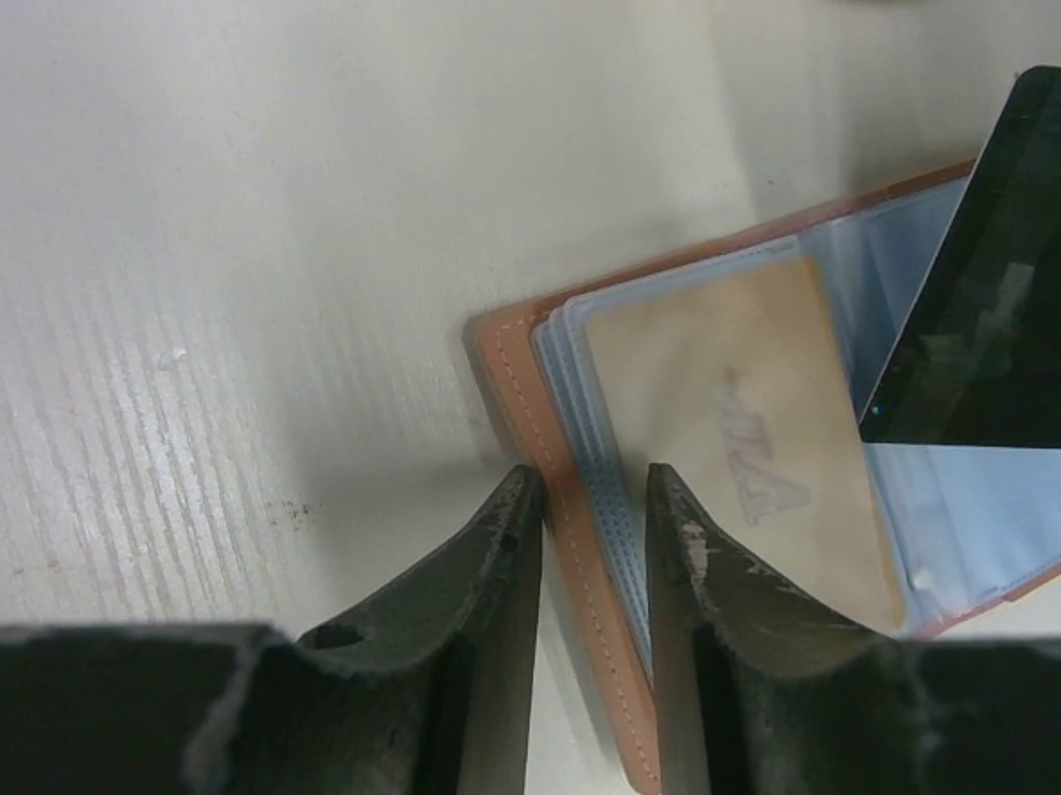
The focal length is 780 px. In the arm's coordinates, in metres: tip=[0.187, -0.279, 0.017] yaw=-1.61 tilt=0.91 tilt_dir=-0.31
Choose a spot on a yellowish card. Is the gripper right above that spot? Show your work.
Yellowish card: pixel (720, 372)
Spot straight below the gripper: (593, 485)
Gap right in the picture ≈ 0.026 m
Gap up in the picture ≈ 0.022 m
Picture right, in the arm's axes = (cos(yaw), sin(yaw)) = (cos(-1.61), sin(-1.61)) = (-0.039, -0.999)
Picture up, in the arm's axes = (-sin(yaw), cos(yaw)) = (0.999, -0.039)
Move = gap right × picture right + gap up × picture up = 0.026 × (-0.039, -0.999) + 0.022 × (0.999, -0.039) = (0.021, -0.027) m
New position = tip + move = (0.187, -0.279) + (0.021, -0.027) = (0.208, -0.306) m
Distance to move = √(0.021² + (-0.027)²) = 0.034 m
Lined up (within 0.02 m)? 0.034 ≥ 0.02, so no
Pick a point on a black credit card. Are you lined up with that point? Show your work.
Black credit card: pixel (1036, 327)
Spot straight below the gripper: (593, 485)
Gap right in the picture ≈ 0.079 m
Gap up in the picture ≈ 0.030 m
Picture right, in the arm's axes = (cos(yaw), sin(yaw)) = (cos(-1.61), sin(-1.61)) = (-0.039, -0.999)
Picture up, in the arm's axes = (-sin(yaw), cos(yaw)) = (0.999, -0.039)
Move = gap right × picture right + gap up × picture up = 0.079 × (-0.039, -0.999) + 0.030 × (0.999, -0.039) = (0.027, -0.080) m
New position = tip + move = (0.187, -0.279) + (0.027, -0.080) = (0.214, -0.359) m
Distance to move = √(0.027² + (-0.080)²) = 0.084 m
Lined up (within 0.02 m)? 0.084 ≥ 0.02, so no
